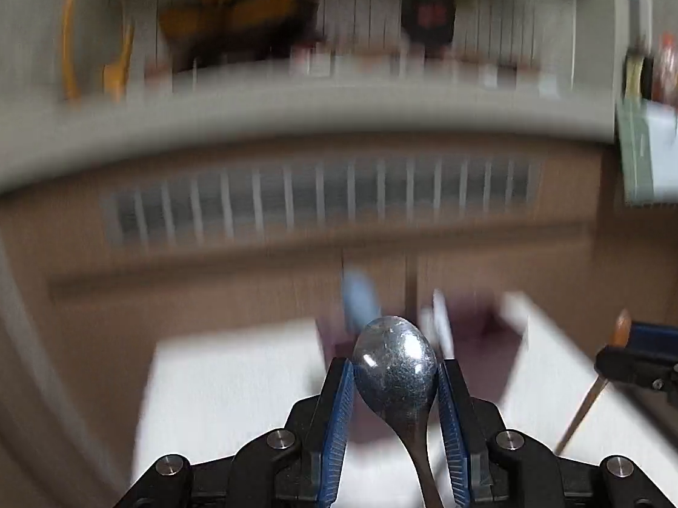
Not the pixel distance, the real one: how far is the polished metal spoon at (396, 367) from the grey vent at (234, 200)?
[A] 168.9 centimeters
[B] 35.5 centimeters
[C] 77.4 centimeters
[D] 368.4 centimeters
[B]
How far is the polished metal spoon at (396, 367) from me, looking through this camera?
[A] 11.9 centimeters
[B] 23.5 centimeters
[A]
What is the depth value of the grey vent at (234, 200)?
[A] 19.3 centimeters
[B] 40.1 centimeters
[B]
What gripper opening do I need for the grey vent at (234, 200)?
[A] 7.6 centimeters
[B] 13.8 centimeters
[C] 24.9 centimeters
[A]
